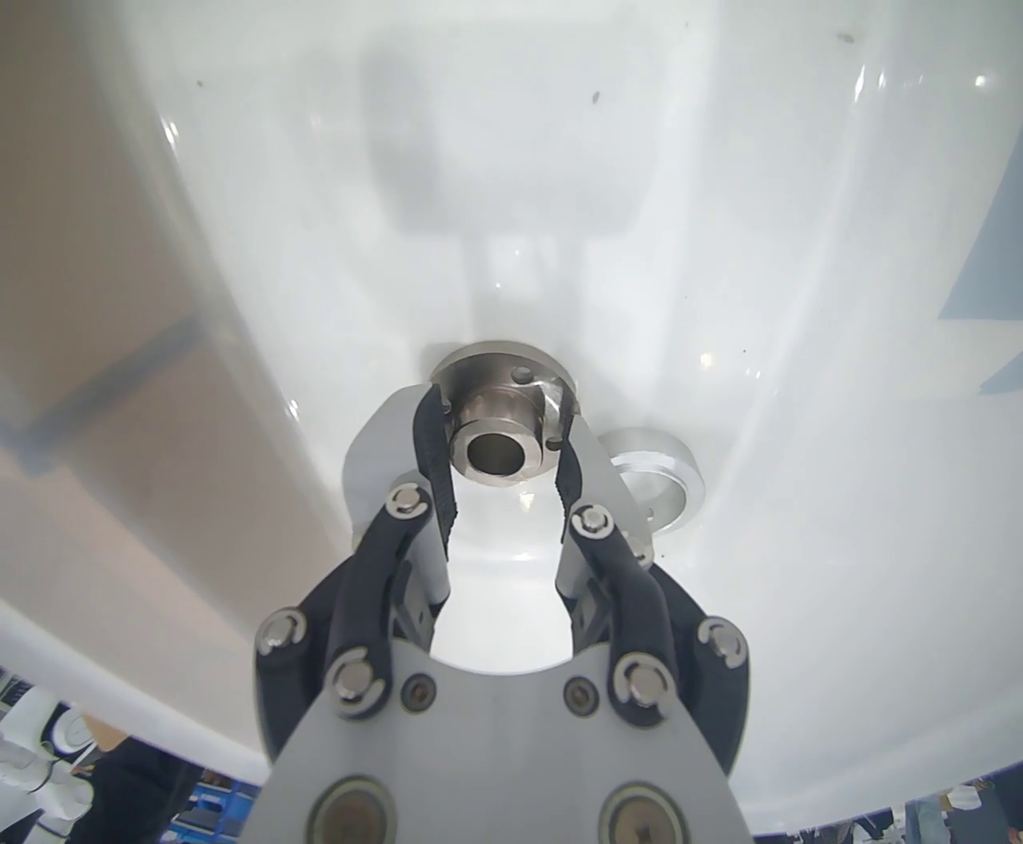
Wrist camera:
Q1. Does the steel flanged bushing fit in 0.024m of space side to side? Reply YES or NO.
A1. NO.

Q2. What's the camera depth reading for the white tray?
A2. About 0.093m.

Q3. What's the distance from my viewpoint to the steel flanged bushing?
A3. About 0.124m.

